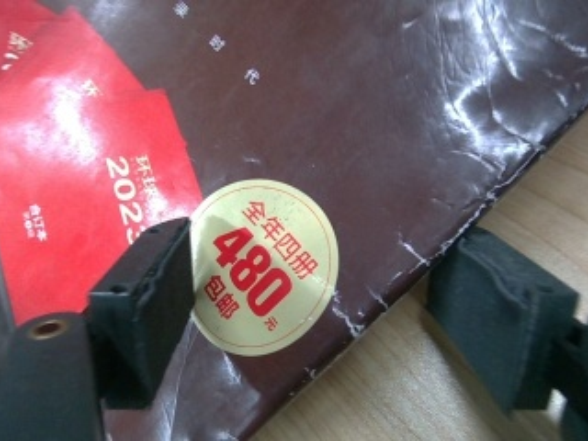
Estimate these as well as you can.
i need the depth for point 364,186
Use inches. 3.5in
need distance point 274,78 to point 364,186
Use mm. 38mm
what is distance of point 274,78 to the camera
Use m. 0.102m
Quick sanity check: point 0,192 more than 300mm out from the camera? no
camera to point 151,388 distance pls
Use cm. 6.7cm
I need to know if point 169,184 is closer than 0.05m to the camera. no
